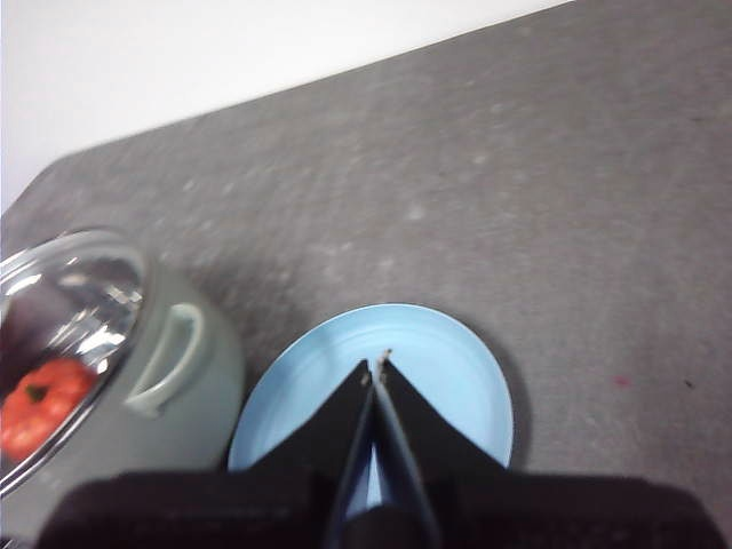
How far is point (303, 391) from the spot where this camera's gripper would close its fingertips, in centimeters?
28.5

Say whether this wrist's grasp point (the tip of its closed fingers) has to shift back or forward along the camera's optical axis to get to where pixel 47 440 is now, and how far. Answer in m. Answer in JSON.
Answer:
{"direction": "forward", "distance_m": 0.141}

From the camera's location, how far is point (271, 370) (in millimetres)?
405

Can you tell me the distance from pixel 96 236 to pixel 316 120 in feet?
1.198

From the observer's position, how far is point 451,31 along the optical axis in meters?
0.705

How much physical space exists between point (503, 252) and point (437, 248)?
0.060 metres

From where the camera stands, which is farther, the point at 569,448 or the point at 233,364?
the point at 233,364

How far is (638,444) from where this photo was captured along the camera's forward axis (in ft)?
0.982

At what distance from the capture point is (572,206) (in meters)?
0.430

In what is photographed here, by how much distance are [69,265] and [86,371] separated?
3.98 inches

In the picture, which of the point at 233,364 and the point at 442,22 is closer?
the point at 233,364

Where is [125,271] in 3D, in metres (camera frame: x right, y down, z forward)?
(-0.198, -0.001, 0.410)

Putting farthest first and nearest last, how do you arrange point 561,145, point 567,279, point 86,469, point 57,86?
point 57,86, point 561,145, point 567,279, point 86,469

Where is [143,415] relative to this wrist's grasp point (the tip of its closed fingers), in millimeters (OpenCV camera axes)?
(-139, 60, 177)

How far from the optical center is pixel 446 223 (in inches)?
18.68

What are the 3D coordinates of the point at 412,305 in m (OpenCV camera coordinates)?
(0.028, 0.025, 0.392)

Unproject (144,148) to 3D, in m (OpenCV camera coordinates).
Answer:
(-0.381, -0.206, 0.856)

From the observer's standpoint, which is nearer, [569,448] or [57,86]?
[569,448]

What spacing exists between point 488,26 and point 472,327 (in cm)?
47.7

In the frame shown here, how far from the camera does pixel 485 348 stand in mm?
347

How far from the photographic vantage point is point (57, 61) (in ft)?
2.696

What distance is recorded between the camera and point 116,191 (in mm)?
784

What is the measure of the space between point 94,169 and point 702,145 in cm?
87.0

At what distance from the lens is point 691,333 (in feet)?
1.075

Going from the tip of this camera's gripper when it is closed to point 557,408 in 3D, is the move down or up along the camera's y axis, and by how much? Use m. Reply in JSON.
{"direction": "down", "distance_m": 0.061}

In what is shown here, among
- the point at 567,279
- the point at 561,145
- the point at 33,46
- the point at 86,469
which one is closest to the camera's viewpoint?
the point at 86,469

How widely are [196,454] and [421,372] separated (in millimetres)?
165
